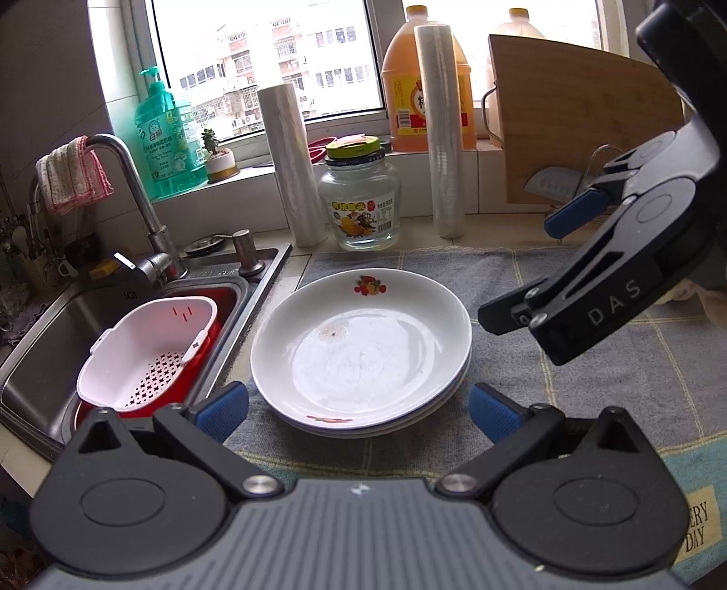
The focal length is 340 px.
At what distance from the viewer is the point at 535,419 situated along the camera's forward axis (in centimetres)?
8.2

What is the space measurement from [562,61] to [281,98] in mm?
396

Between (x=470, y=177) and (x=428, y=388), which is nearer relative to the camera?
(x=428, y=388)

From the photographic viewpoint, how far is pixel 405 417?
0.20 m

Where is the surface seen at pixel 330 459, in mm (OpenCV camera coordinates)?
(-21, 112, 227)

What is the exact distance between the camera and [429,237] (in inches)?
18.70

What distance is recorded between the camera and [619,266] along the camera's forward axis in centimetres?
7.5

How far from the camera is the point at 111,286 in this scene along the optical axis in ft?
1.94

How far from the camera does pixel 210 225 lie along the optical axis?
1.932 ft

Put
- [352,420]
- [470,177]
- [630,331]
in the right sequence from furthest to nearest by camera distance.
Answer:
[470,177], [630,331], [352,420]

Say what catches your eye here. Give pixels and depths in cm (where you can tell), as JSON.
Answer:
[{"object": "rag", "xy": [73, 174]}, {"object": "green soap bottle", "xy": [167, 136], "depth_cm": 50.8}, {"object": "plates", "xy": [361, 349], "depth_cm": 29.4}, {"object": "tap", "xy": [136, 191], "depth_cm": 41.7}, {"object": "little potted plant", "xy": [218, 156], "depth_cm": 54.1}, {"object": "glass jar", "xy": [359, 204]}]

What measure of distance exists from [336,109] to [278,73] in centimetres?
14.4

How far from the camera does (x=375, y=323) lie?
31.6 centimetres

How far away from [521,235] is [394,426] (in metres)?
0.37

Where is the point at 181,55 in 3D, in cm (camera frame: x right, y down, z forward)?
(-37.7, -53.0, 49.5)

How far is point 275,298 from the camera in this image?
0.41m

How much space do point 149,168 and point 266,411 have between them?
579 millimetres

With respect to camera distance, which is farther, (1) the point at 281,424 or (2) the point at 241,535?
(1) the point at 281,424
